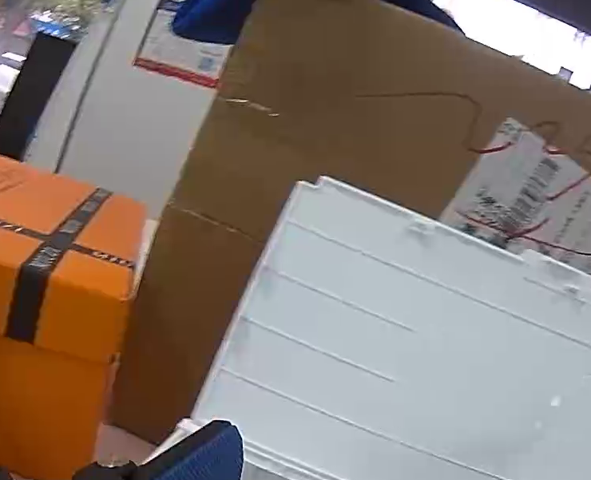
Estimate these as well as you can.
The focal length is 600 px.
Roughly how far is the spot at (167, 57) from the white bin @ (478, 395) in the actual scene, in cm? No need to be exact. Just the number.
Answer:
160
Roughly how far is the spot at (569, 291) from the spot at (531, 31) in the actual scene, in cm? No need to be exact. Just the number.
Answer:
387
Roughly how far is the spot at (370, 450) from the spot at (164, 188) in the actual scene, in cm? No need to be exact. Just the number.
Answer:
153
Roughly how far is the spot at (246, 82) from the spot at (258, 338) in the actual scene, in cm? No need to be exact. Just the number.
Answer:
16
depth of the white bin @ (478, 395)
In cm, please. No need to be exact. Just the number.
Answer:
20
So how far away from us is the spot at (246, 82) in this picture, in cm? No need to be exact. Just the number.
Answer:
32
